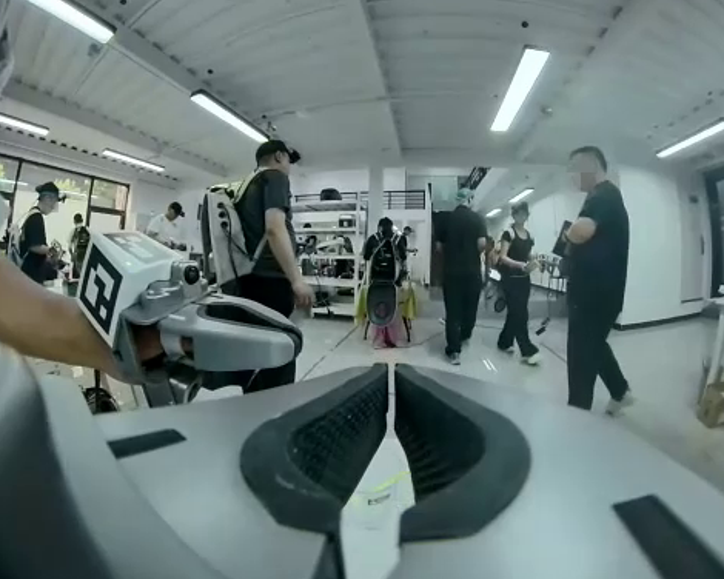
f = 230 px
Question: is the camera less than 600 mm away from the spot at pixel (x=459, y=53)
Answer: No.

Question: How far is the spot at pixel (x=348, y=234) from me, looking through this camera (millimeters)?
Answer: Roughly 3805 mm.

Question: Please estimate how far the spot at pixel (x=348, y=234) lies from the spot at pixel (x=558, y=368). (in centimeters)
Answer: 342.8 cm

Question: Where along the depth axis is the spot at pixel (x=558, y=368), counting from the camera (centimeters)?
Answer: 186.0 cm or so.

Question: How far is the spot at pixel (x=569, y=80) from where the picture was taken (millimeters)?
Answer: It's 1171 mm away.

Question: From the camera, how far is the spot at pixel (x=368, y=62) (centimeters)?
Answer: 138.4 cm.

